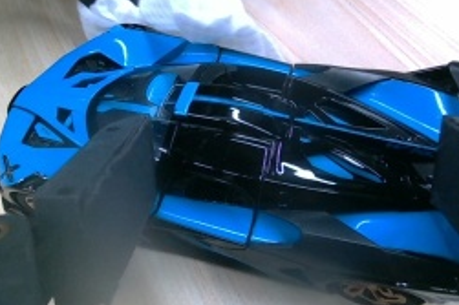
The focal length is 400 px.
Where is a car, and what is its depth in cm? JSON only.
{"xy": [295, 145], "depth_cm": 10.1}
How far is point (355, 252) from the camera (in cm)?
9.3
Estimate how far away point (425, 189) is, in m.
0.102
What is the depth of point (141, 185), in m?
0.081
